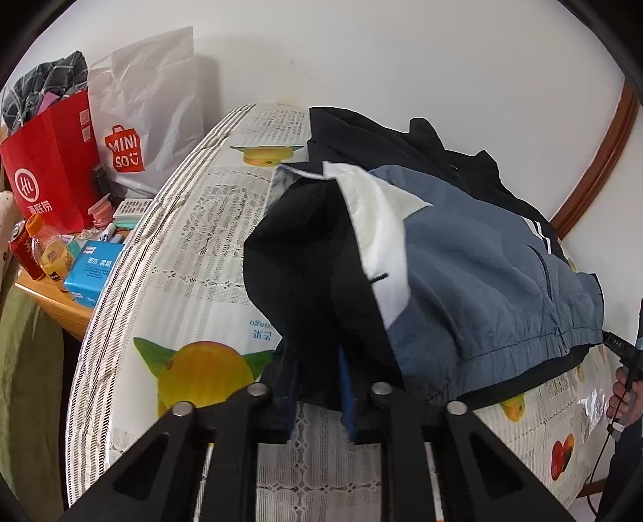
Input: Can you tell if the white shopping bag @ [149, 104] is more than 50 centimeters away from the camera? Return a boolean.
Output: False
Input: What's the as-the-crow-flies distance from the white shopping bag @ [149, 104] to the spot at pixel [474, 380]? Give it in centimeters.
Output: approx 50.4 centimeters
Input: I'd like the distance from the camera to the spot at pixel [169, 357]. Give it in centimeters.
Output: Depth: 11.6 centimeters.
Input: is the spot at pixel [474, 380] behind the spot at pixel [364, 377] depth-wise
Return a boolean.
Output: True
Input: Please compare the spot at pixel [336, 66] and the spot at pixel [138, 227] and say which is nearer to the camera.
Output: The spot at pixel [138, 227] is in front.
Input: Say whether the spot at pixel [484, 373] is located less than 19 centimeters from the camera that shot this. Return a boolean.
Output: True
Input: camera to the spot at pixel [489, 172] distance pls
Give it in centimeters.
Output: It's 36.4 centimeters away.
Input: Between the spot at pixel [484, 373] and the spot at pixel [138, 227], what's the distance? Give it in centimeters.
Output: That's roughly 27.5 centimeters.
